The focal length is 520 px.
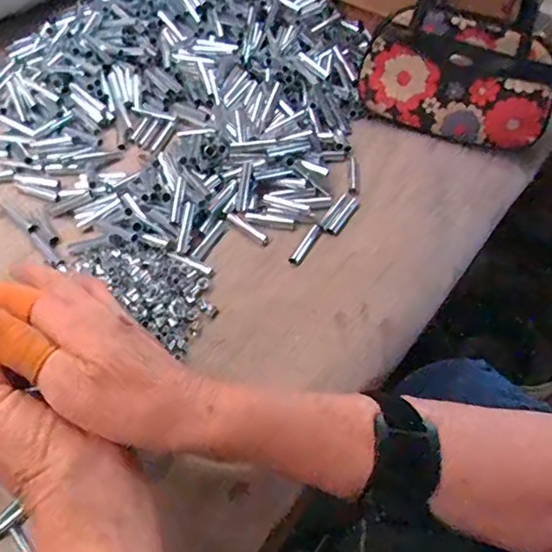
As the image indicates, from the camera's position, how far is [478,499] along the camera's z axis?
0.298m

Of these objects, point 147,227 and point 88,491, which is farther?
point 147,227

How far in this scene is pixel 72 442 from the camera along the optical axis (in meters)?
0.271

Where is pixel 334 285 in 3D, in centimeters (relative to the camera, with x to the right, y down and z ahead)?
(4.9, 0.8, 44.2)

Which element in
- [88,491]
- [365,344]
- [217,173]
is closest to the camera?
[88,491]

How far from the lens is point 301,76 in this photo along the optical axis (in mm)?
554

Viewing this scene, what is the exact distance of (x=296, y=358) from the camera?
0.411 metres

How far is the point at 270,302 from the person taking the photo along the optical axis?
43.8 cm

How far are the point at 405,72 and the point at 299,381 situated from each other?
32.3 cm

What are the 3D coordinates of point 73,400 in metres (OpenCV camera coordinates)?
(-0.103, 0.063, 0.271)

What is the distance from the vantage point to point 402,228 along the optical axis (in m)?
0.476

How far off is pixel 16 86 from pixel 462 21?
45.6 centimetres

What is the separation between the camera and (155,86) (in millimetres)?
568

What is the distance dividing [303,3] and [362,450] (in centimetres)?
49.9

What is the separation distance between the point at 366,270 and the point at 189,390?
0.214 meters

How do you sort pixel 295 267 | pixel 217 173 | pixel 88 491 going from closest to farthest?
pixel 88 491 → pixel 295 267 → pixel 217 173

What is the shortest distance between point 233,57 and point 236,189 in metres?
0.167

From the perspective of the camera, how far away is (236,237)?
0.468 m

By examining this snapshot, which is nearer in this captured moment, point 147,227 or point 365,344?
point 365,344

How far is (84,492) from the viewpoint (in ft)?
0.863

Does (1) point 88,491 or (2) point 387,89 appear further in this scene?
(2) point 387,89

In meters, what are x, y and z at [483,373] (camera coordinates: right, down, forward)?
(0.157, 0.073, 0.404)

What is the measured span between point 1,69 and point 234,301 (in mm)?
400
